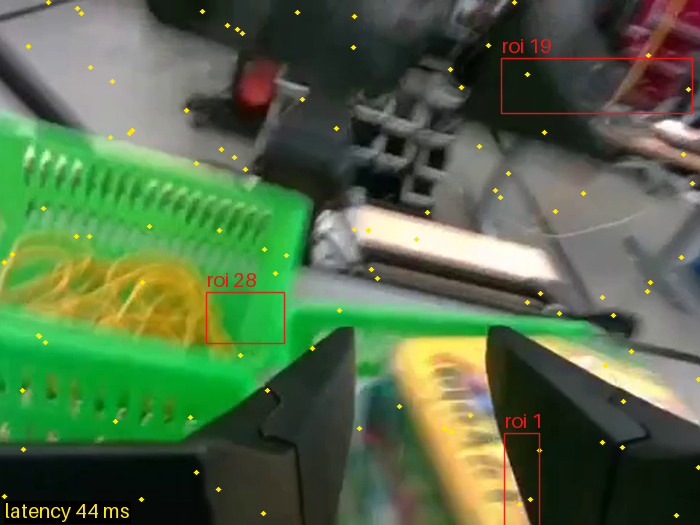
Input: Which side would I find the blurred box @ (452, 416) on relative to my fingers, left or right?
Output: Right.
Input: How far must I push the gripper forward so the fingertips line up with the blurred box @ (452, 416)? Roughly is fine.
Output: ~3 cm.
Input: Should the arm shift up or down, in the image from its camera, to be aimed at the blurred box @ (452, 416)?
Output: Down.
